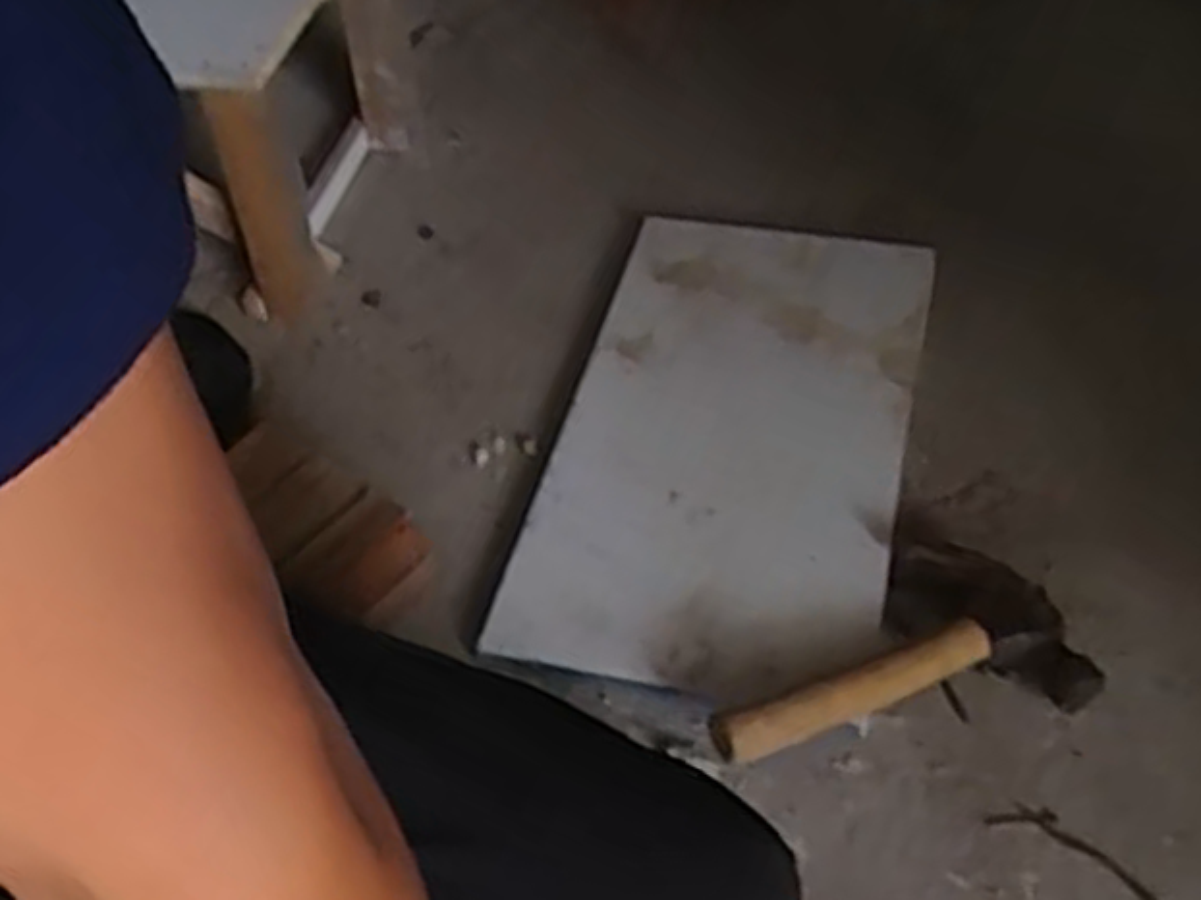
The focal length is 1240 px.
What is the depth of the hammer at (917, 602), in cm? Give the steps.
Opposite edges: (710, 737), (1104, 675)
True size across the view ~ 22.0 cm
Apparent size = sqrt((1104 - 710)**2 + (737 - 675)**2) = 399 px
Distance = focal length * true size / apparent size = 1240 * 22.0 / 399 = 68.4 cm
